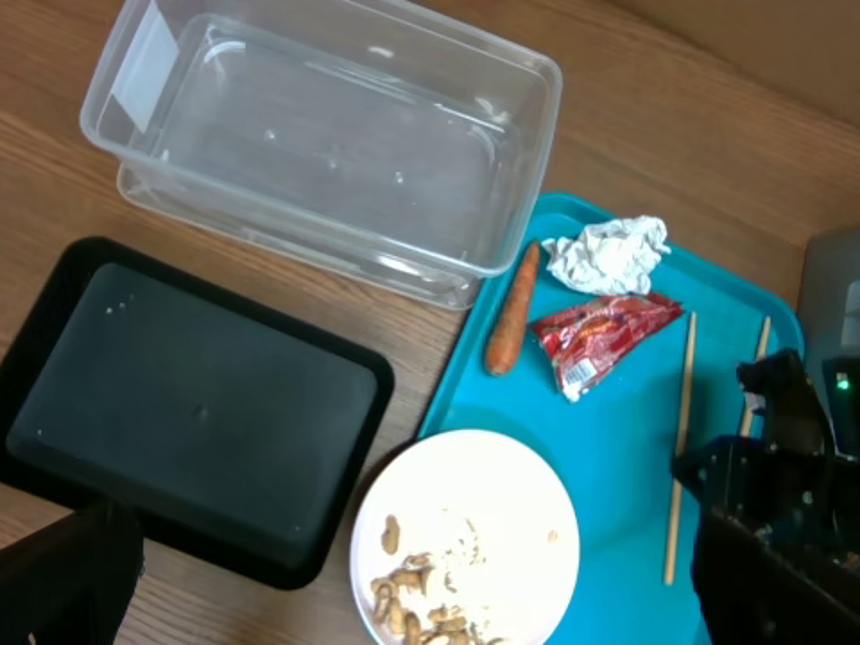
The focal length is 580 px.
Where does the white plate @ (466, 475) sit, left or right, with respect to the gripper?
a. right b. left
=> a. right
How far is the white plate in front of your fingers, counting only the direction they point?
a. 29.9 centimetres b. 18.3 centimetres c. 11.2 centimetres
=> a. 29.9 centimetres
